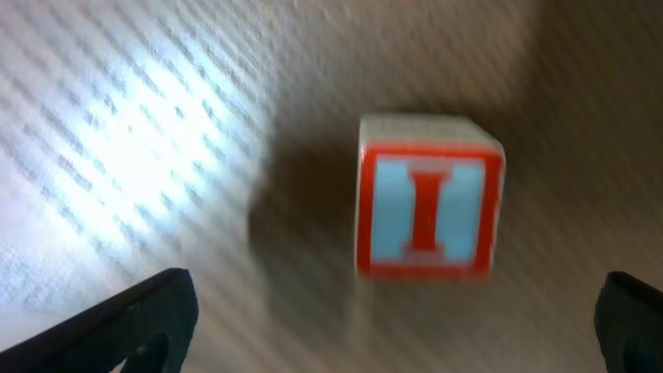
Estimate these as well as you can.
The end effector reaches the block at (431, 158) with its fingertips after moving 8 millimetres right, 33 millimetres up and 2 millimetres forward.
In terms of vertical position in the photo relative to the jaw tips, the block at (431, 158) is further up.
